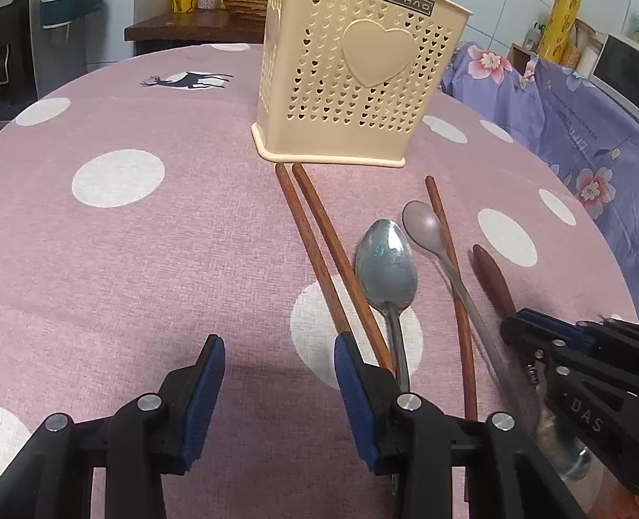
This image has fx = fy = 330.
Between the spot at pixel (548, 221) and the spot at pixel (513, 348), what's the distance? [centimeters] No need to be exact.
22 cm

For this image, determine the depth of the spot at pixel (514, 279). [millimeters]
220 mm

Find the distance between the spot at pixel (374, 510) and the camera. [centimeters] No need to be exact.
10 cm

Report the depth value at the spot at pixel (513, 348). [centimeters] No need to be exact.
17 cm

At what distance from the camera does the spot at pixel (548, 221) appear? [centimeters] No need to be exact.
31 cm

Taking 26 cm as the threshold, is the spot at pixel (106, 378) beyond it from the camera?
no

